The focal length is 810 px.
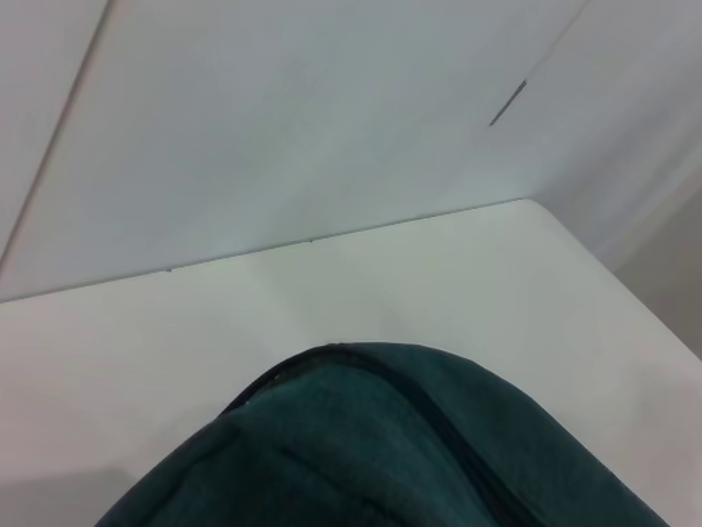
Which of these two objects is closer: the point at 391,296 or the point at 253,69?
the point at 253,69

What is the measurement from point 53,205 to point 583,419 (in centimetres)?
42.1

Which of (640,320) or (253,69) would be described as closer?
(253,69)

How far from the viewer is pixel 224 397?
0.435 meters

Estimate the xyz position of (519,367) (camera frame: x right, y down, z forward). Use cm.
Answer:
(12.7, 7.9, 61.7)

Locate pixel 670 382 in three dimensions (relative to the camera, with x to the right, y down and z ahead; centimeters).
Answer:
(28.2, 10.5, 73.2)

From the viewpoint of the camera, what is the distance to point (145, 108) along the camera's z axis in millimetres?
357

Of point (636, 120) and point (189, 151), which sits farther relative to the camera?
point (636, 120)

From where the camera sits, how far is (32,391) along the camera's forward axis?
37.4 cm

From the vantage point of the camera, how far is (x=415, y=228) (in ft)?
2.229

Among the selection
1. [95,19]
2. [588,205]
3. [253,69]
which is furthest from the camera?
[588,205]

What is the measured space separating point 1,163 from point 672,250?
1.589m

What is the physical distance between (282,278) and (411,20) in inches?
7.32

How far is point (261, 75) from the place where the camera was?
1.290 ft

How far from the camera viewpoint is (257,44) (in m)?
0.374

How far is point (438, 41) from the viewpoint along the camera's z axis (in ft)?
1.577

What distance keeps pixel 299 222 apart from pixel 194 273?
0.293ft

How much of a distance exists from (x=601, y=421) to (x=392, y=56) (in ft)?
1.099

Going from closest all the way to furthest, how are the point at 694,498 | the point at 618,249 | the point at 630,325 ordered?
1. the point at 694,498
2. the point at 630,325
3. the point at 618,249

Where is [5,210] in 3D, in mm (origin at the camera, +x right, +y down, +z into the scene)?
(-149, -23, 348)

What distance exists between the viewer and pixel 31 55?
294 mm

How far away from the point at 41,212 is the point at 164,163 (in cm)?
6.3

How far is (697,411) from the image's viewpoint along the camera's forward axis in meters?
0.720
